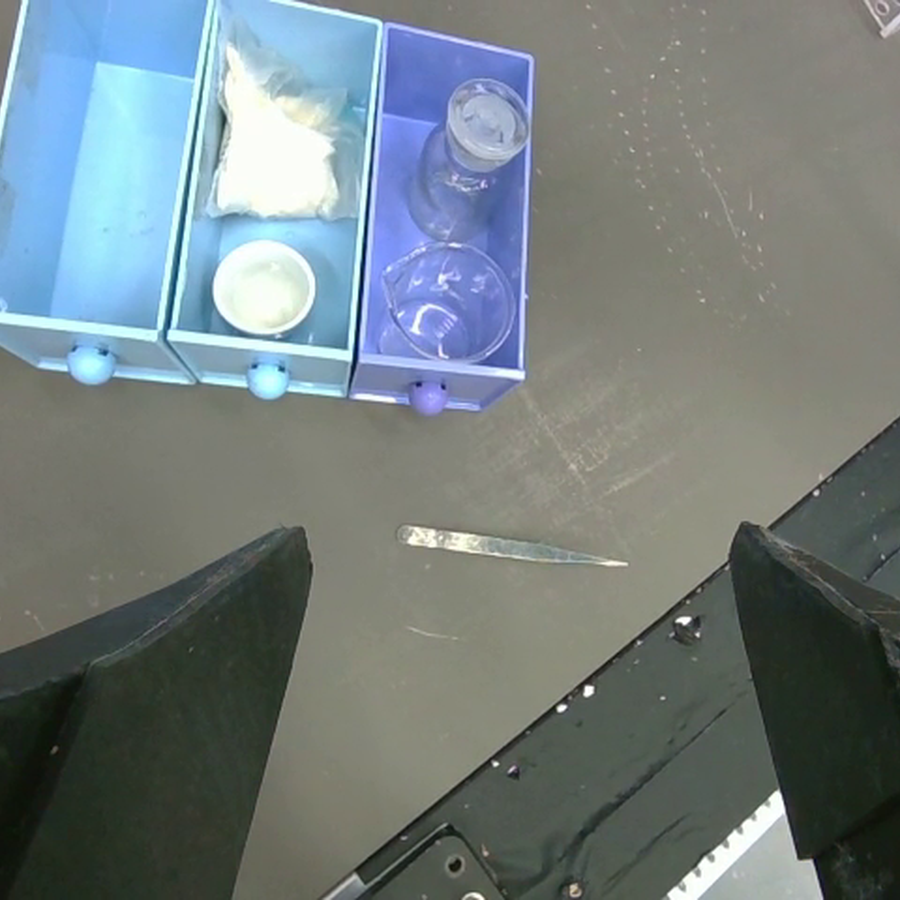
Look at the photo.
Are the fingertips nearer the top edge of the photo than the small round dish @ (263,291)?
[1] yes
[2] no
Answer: 2
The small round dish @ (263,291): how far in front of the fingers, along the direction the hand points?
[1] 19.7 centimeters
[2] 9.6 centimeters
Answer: 1
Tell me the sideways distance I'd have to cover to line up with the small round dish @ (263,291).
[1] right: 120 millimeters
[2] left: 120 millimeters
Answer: 2
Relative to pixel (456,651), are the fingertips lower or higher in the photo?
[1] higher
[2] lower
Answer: 1
